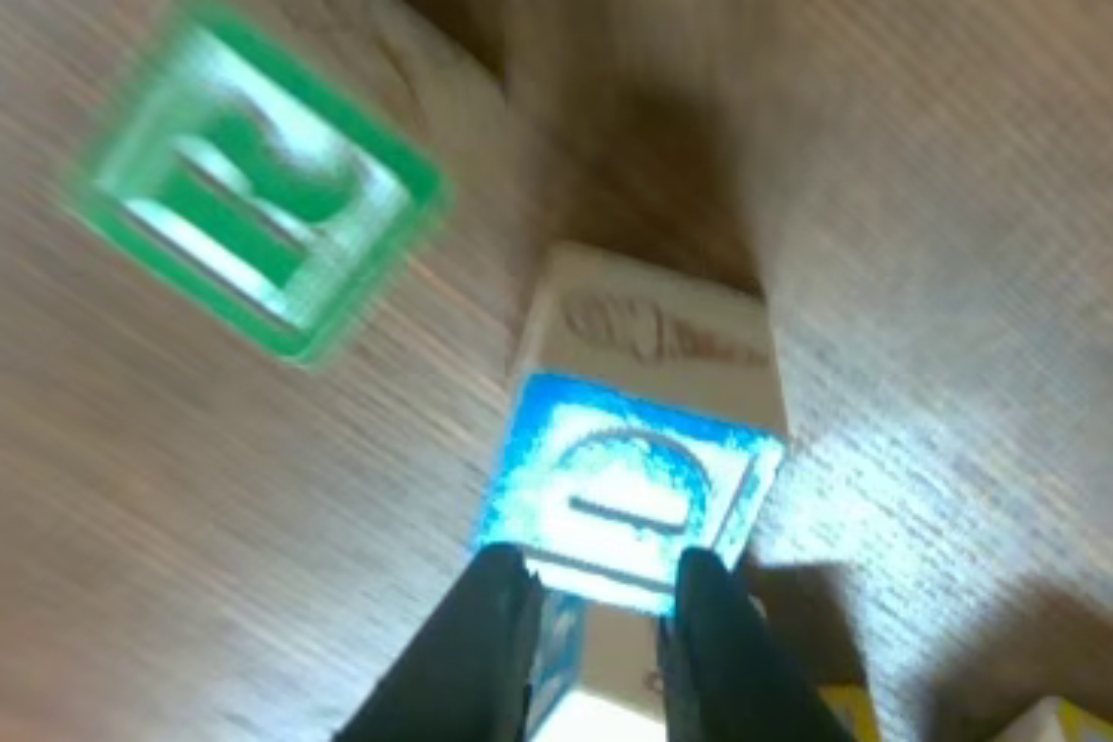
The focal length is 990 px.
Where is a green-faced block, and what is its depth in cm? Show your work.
Pixel: (260, 193)
Edge pixels: (123, 89), (378, 282)
Span in the image = sqrt((378 - 123)^2 + (282 - 89)^2) = 320 px
Real span: about 3.1 cm
Depth = focal length * real span / span in the image = 990 * 3.1 / 320 = 9.6 cm
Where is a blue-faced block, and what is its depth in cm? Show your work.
Pixel: (634, 478)
Edge pixels: (500, 464), (745, 534)
Span in the image = sqrt((745 - 500)^2 + (534 - 464)^2) = 255 px
Real span: about 2.9 cm
Depth = focal length * real span / span in the image = 990 * 2.9 / 255 = 11.3 cm
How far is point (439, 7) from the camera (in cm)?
12.0
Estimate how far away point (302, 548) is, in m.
0.159
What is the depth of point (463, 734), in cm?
6.2
